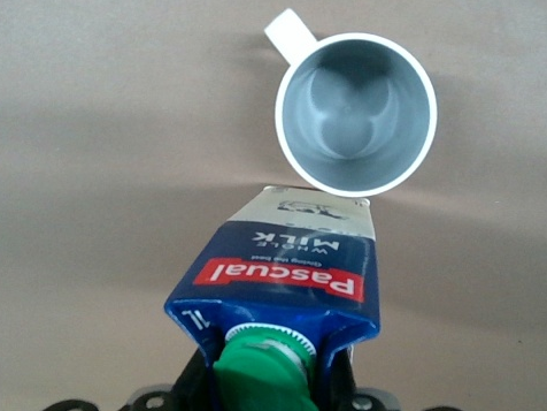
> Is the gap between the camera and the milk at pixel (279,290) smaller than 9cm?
No.
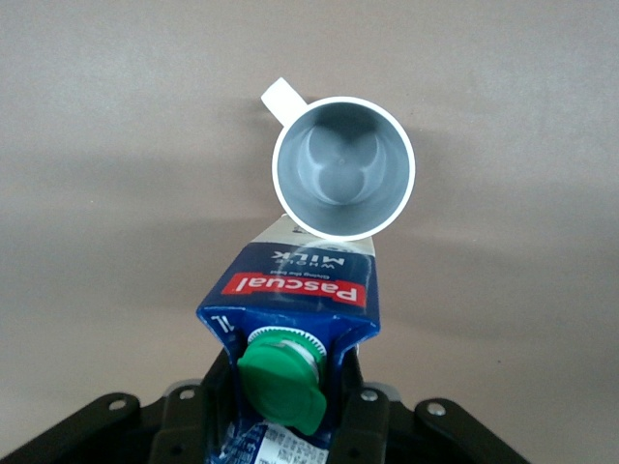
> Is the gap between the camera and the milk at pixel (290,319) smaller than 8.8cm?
No.
